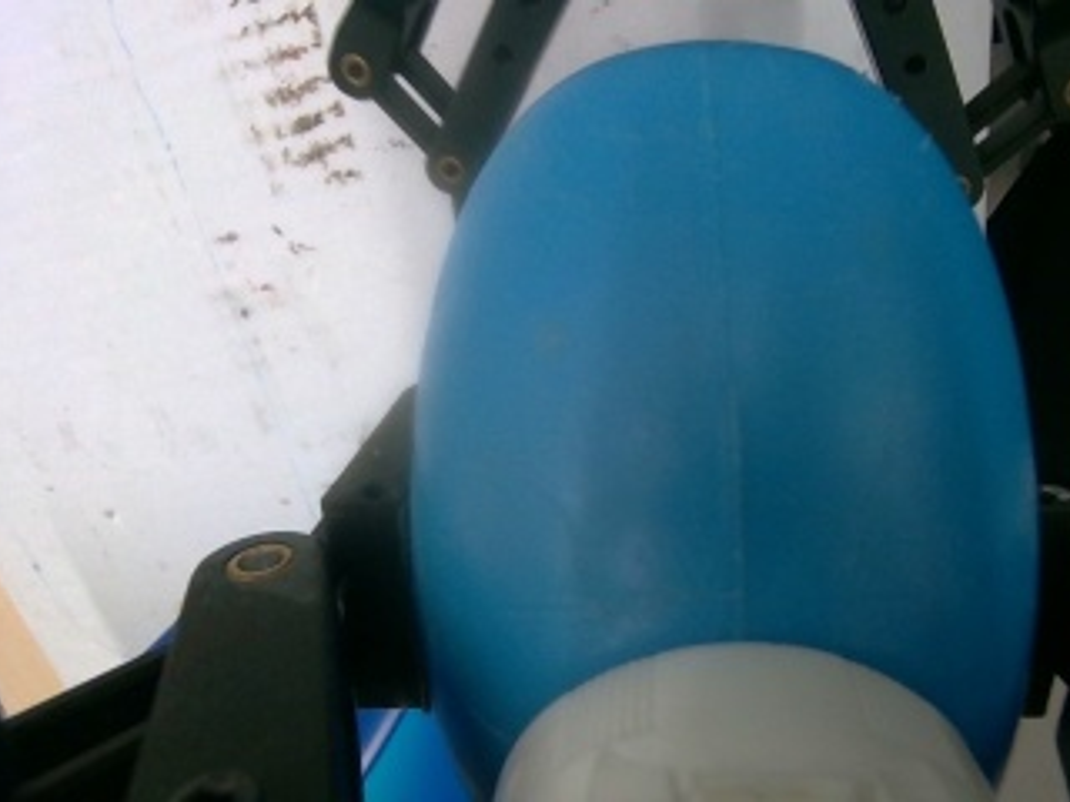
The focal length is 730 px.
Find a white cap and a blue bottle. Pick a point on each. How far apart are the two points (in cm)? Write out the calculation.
White cap: pixel (747, 736), depth ≈ 5.0 cm
Blue bottle: pixel (730, 416), depth ≈ 6.3 cm
Offset across the image ≈ 2.2 cm
Depth offset = 6.3 − 5.0 = 1.3 cm
Straight-line distance = √(offset across the image² + depth offset²) = √(2.2² + 1.3²) = 2.6 cm
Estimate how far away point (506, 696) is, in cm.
6.6
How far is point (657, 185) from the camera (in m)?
0.067
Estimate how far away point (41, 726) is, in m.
0.064
